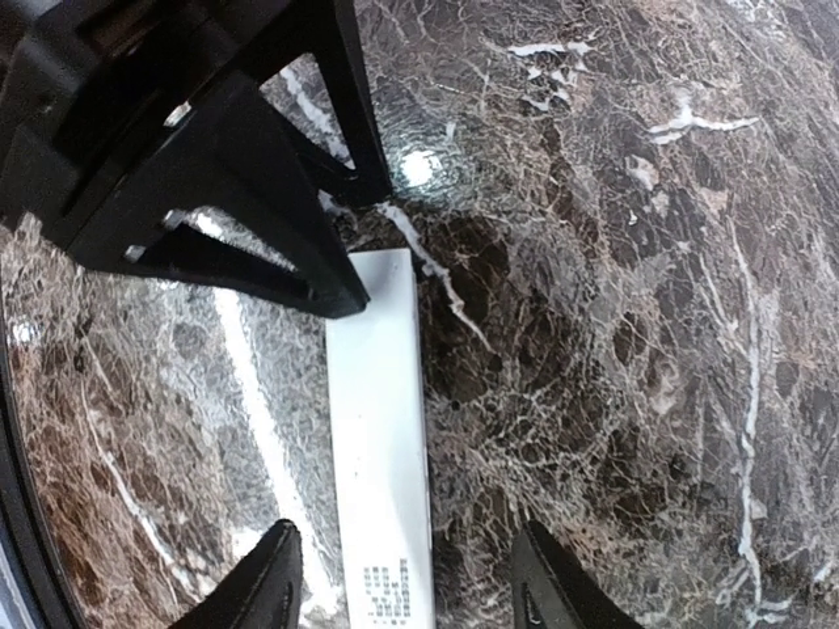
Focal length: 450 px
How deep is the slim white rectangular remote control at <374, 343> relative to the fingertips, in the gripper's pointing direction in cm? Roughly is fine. 6 cm
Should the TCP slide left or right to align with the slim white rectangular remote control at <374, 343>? left
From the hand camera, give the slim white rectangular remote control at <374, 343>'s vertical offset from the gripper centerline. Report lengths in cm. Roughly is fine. up: 2 cm
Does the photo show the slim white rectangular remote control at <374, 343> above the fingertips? yes
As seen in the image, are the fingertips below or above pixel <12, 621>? above
